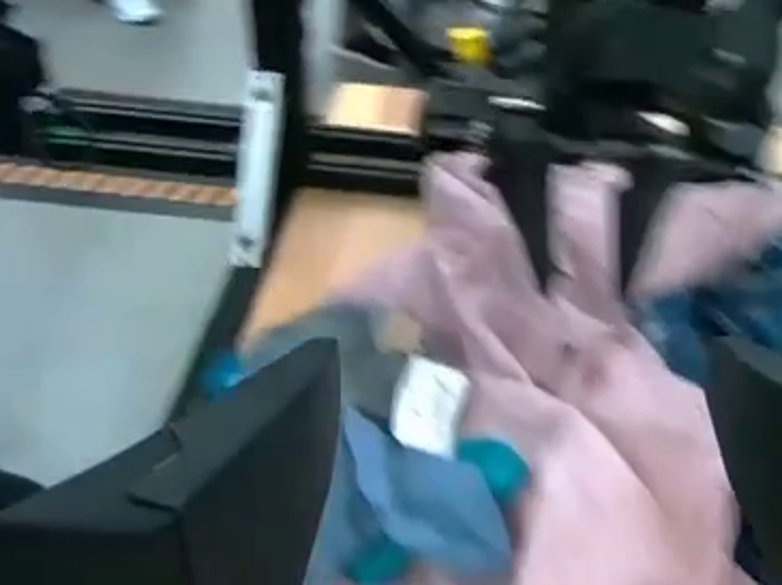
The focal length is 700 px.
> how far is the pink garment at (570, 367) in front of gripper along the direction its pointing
Around 27.5 cm forward.
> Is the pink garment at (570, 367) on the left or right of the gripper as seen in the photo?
Confirmed: right.
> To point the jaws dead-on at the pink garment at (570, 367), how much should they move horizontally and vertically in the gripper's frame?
You'd move 5.6 cm right and 15.3 cm down.
